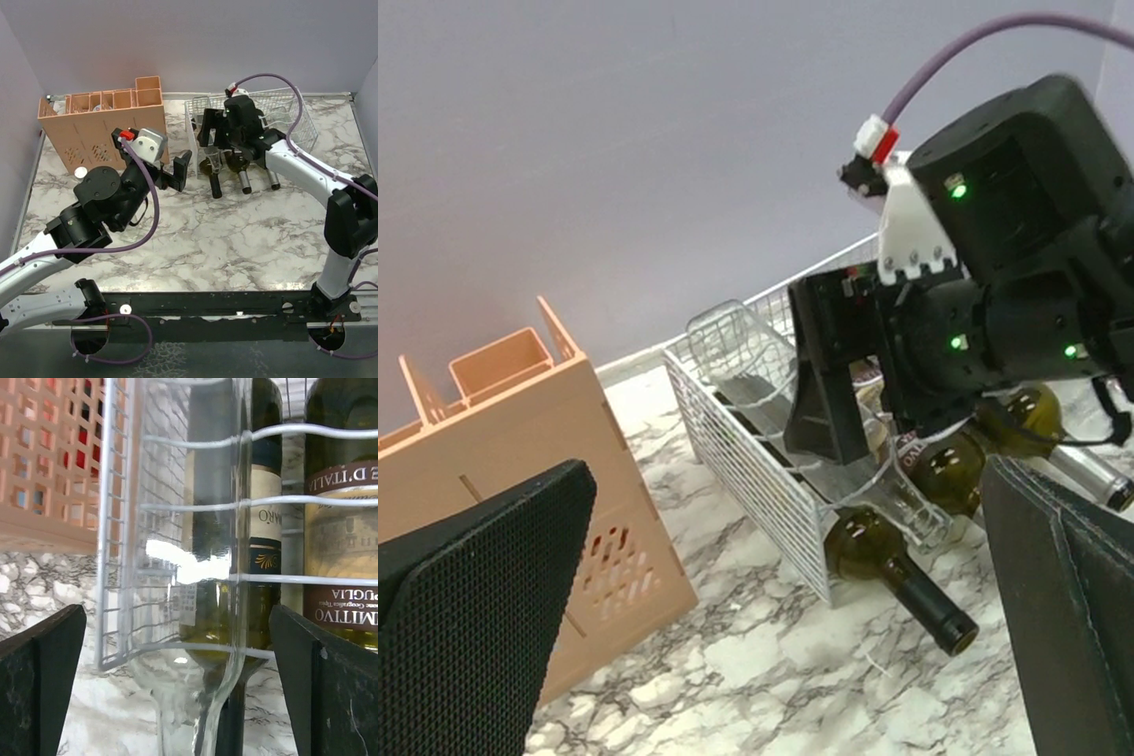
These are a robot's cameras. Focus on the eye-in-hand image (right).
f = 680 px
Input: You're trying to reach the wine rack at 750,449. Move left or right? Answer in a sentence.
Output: Horizontally, the wine rack at 750,449 is offset from the gripper to the left.
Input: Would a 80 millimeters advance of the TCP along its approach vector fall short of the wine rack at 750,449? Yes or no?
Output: yes
